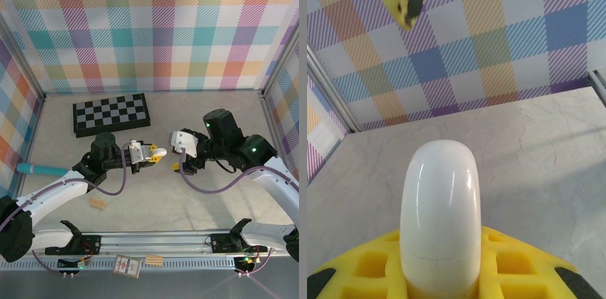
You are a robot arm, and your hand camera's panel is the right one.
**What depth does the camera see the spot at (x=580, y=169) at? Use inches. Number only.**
16.0

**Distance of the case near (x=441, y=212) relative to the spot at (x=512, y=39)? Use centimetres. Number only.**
63.8

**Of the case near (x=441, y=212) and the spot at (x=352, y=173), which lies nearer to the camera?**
case near (x=441, y=212)

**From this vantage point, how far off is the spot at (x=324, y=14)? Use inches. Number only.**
24.5

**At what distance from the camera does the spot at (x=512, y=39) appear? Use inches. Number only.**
24.0

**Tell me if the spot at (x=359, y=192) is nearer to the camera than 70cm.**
Yes

